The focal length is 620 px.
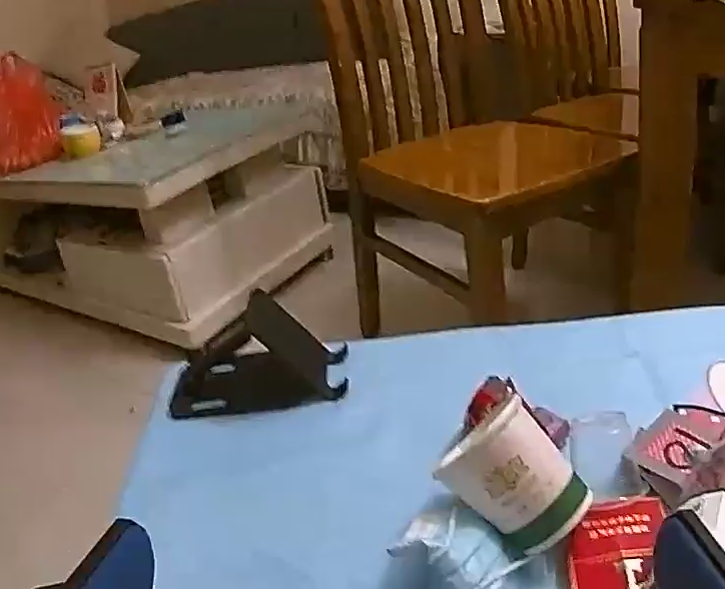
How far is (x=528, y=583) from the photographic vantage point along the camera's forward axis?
302 mm

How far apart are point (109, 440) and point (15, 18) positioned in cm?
289.3

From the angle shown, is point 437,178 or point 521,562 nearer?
point 521,562

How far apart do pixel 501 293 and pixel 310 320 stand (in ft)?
2.141

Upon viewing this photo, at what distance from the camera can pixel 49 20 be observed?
304.5 centimetres

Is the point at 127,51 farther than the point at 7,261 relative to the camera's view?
Yes

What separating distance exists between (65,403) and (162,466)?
3.586 ft

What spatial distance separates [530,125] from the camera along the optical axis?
128.2 centimetres

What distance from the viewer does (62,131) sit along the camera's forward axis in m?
1.640

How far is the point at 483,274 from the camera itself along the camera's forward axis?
946 mm

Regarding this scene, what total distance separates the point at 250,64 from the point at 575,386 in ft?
8.863

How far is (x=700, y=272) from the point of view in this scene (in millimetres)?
1486

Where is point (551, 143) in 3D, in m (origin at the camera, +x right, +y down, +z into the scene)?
(0.361, -0.297, 1.128)

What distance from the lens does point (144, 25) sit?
3.081 m

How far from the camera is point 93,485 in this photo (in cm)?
110.0

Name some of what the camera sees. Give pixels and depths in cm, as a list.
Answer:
- black phone stand (259, 365): 51.0 cm
- paper cup (512, 477): 29.5 cm
- red cigarette pack (612, 576): 28.3 cm
- blue cartoon tablecloth (296, 542): 35.8 cm

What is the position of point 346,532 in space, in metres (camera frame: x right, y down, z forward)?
(-0.011, 0.147, 0.360)

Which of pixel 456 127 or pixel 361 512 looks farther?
pixel 456 127
